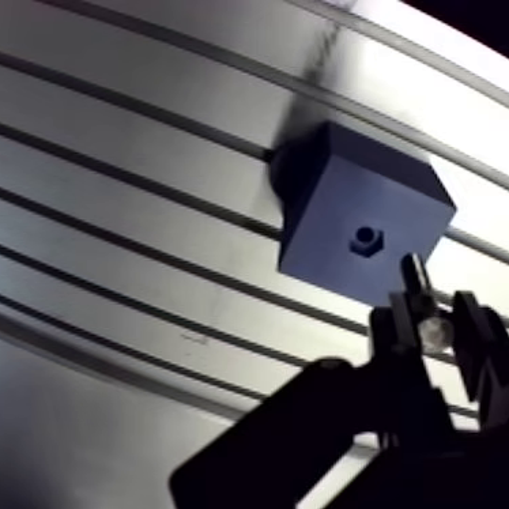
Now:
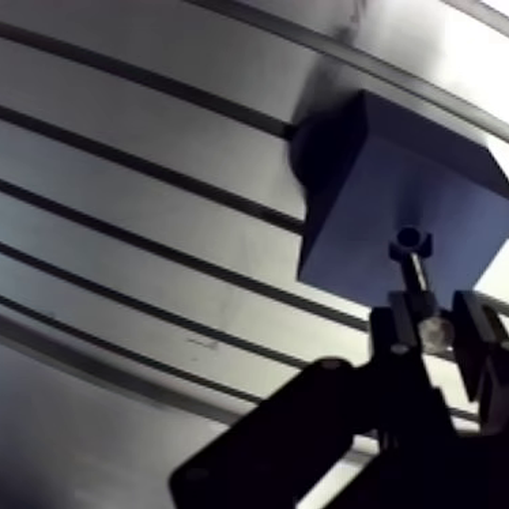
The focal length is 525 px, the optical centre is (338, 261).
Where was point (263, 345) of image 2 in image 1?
[246, 338]
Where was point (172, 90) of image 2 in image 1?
[171, 121]
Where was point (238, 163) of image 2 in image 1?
[225, 182]
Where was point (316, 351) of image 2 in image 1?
[292, 343]
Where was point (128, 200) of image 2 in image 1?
[132, 213]
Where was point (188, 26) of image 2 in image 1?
[185, 68]
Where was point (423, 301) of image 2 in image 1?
moved
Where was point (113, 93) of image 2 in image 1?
[121, 122]
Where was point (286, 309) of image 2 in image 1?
[269, 307]
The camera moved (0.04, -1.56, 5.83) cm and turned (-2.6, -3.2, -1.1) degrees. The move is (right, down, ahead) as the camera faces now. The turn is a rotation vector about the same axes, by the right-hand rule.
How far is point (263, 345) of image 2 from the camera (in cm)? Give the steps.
In image 1: (246, 338)
Lens distortion: small
Without the rotation = (246, 338) rotated by (2.6, 3.2, 1.1) degrees = (275, 312)
Disparity in y = 312 - 345 = -33 px
Pixels from centre = 312 - 261 = 51 px
Depth = (focal length * move down - pixels from centre * move ahead) / disparity = (525 * (-1.56) - 51 * 5.83) / (-33) = (-819 - 297.33) / (-33) = -1116.33 / (-33) = 33.8 cm
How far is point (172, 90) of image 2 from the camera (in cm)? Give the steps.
In image 1: (171, 121)
Lens distortion: too large to triangulate
Estimated depth ~ 25.7 cm
